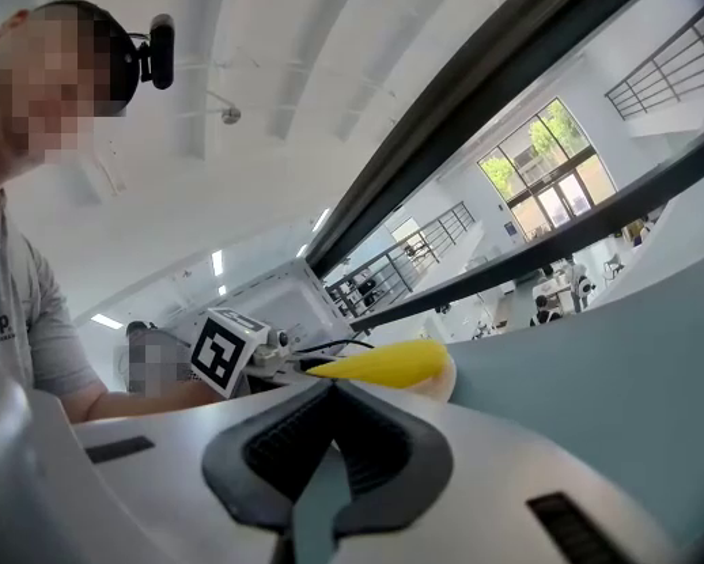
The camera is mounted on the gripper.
Question: Which has more distance from the camera: the spot at <291, 322> or the point located at <445, 385>?
Answer: spot at <291, 322>

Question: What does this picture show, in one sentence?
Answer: It shows a close-up view from a gripper reaching toward a yellow object, with a person beside it in a large white indoor space.

Question: What's the z-distance of the spot at <258, 224> from the camera? [metres] No need to be exact. Leave out the unit.
Answer: 2.4

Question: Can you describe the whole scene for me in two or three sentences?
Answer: A dark two-fingered gripper sits in the foreground with a bright yellow object just beyond its tips. A person in a grey shirt with a device strapped to their head is on the left, near a white block with a black-and-white square marker. Behind them is a bright, white, high-ceilinged hall with railings, tall windows and equipment on the floor below.

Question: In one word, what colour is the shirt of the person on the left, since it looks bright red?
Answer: Grey

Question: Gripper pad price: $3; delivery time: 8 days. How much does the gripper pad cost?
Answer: The gripper pad costs $3.

Question: Compare the spot at <460, 231> with the spot at <261, 224>: which one is closer to the camera?
Answer: spot at <261, 224>

Question: What's the depth of the spot at <345, 109> in this frame? [metres] No need to be exact. Leave out the unit.
Answer: 3.1

